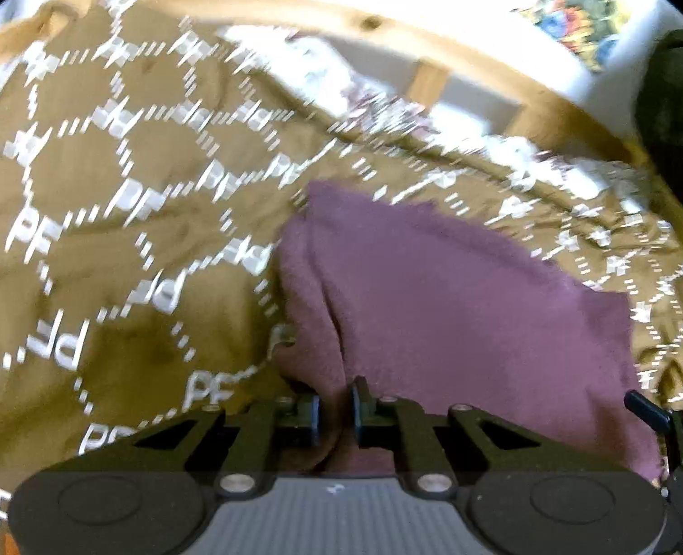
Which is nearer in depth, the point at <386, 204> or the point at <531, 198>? point at <386, 204>
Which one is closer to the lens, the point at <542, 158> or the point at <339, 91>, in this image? point at <339, 91>
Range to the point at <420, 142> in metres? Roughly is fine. 0.35
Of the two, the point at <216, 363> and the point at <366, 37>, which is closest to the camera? point at <216, 363>
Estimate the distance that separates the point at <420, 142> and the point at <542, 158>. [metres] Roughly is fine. 0.27
